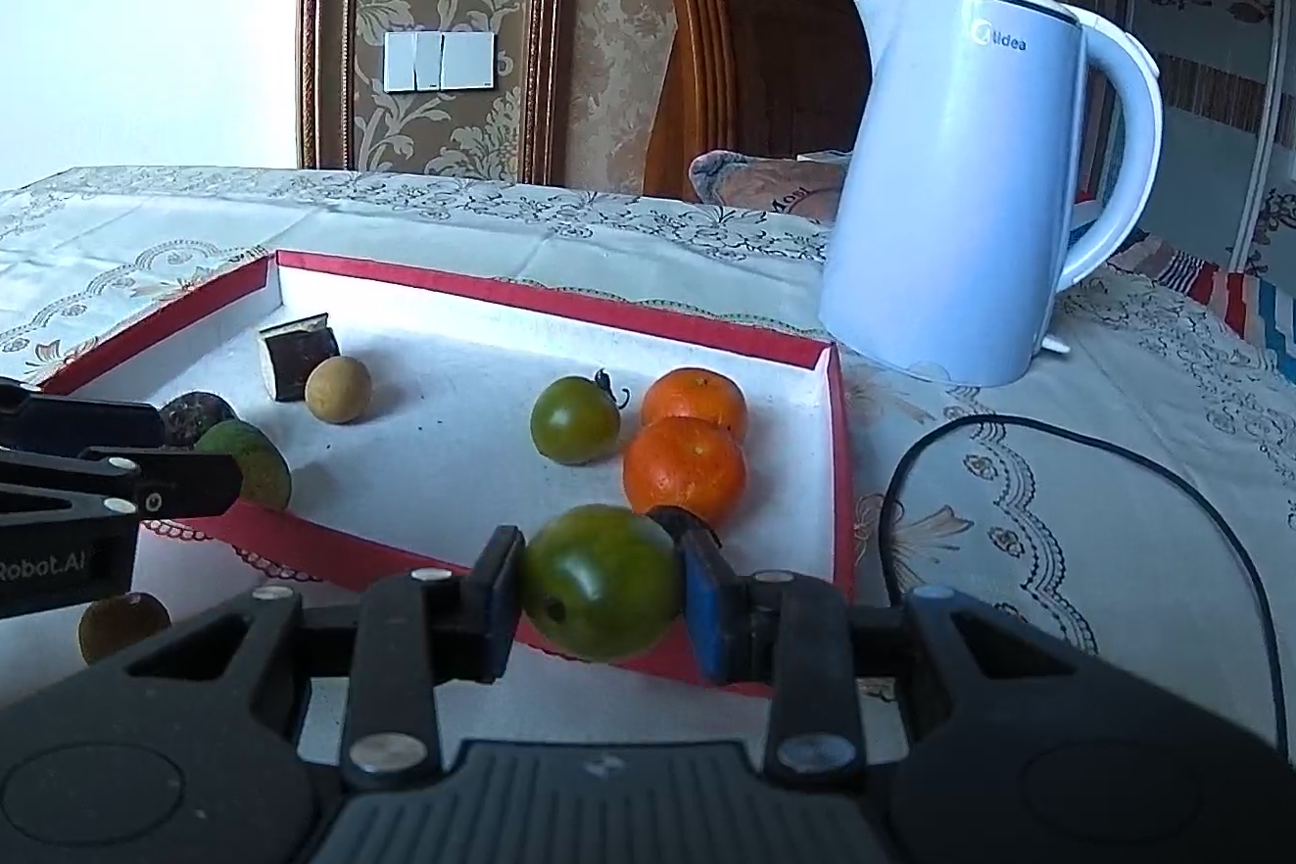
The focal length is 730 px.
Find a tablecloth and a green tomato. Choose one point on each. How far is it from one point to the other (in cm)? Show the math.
Tablecloth: at (1066, 529), depth ≈ 27.2 cm
Green tomato: at (600, 581), depth ≈ 12.4 cm
Gap in the image plane ≈ 21.0 cm
Depth gap = 27.2 − 12.4 = 14.8 cm
Total distance = √(gap in the image plane² + depth gap²) = √(21.0² + 14.8²) = 25.7 cm
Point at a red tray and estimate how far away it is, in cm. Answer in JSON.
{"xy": [839, 488], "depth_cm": 25.4}
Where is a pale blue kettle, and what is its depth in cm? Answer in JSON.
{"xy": [957, 187], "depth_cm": 36.7}
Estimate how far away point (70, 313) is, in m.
0.387
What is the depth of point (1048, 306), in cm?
39.8
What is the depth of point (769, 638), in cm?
9.3
